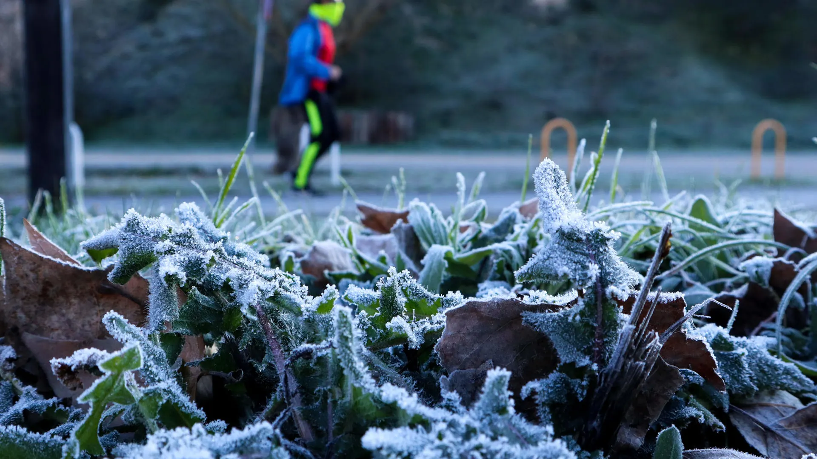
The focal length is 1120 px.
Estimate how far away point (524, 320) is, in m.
0.444
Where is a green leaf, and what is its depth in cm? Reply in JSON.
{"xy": [107, 395], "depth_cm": 40.4}
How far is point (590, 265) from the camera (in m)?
0.411
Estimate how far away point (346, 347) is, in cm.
39.6
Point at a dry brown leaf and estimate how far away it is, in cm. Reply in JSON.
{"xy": [495, 342], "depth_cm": 45.7}
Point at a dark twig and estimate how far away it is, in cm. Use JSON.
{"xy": [626, 364], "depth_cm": 42.0}
